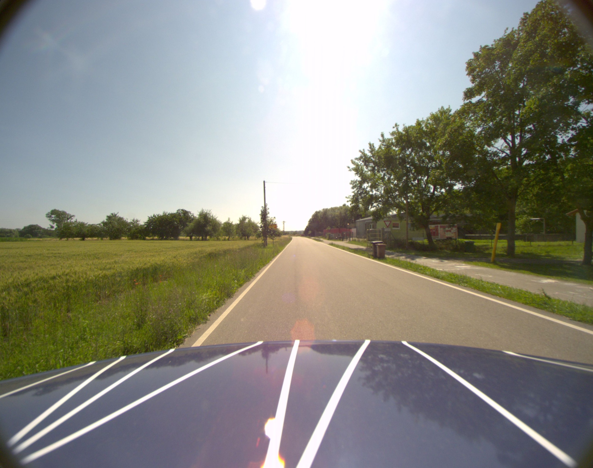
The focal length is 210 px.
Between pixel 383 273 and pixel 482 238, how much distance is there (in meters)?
33.1

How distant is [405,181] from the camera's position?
1905cm

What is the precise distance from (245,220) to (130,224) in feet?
105

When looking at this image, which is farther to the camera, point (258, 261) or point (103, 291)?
point (258, 261)

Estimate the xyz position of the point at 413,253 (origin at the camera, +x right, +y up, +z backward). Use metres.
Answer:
(9.54, -1.39, -17.09)

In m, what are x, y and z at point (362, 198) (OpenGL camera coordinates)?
(6.91, 4.07, -22.31)

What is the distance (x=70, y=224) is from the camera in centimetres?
5429

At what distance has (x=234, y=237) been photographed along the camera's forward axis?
6350cm

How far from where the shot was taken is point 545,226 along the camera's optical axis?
100 feet

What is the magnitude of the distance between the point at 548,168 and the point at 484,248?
1141cm

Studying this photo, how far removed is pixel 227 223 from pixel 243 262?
1856 inches

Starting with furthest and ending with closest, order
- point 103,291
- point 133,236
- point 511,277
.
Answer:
point 133,236
point 511,277
point 103,291

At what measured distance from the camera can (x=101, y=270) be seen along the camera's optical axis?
22.6 feet

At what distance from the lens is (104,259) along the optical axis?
40.3ft

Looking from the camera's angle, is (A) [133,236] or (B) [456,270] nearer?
(B) [456,270]

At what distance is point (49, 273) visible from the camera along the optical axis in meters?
6.62

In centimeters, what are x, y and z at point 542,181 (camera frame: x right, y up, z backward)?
(1264, 282, -1075)

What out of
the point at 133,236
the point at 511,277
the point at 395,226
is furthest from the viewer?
the point at 133,236

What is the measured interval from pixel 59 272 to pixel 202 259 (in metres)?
4.57

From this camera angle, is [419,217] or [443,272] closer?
[443,272]

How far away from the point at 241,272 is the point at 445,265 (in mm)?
9705

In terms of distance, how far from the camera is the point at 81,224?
57.2 m

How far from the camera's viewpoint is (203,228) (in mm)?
53570
